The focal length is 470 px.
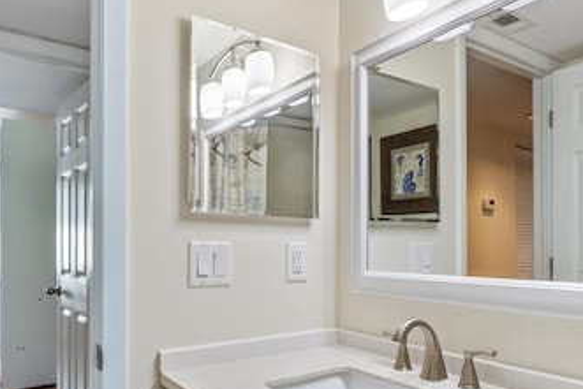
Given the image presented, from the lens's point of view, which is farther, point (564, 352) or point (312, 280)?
point (312, 280)

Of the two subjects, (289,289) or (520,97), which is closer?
(520,97)

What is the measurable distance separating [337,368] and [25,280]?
11.7ft

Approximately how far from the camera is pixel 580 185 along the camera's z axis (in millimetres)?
946

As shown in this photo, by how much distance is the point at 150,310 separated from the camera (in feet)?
3.91

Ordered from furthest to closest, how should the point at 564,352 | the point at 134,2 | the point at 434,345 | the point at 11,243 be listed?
1. the point at 11,243
2. the point at 134,2
3. the point at 434,345
4. the point at 564,352

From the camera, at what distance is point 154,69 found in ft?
4.21

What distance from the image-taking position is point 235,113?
138 centimetres

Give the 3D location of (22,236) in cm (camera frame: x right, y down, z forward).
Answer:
(-216, 37, 403)

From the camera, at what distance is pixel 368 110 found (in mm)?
1483

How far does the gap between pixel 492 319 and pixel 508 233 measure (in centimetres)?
21

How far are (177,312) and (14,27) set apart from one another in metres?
1.71

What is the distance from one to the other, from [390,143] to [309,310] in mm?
573

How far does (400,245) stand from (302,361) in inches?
17.3

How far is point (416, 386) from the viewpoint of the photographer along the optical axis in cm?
104

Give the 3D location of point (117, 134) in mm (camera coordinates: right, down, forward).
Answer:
(-411, -134, 1208)

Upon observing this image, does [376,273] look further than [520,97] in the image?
Yes

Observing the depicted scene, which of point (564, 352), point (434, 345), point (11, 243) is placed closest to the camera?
point (564, 352)

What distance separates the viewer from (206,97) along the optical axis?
4.36ft

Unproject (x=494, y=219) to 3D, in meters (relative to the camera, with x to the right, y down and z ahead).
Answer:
(0.50, 0.06, 1.12)

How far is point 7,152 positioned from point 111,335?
11.3 ft

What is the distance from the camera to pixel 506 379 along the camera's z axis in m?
0.99

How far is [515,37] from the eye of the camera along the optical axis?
111 cm
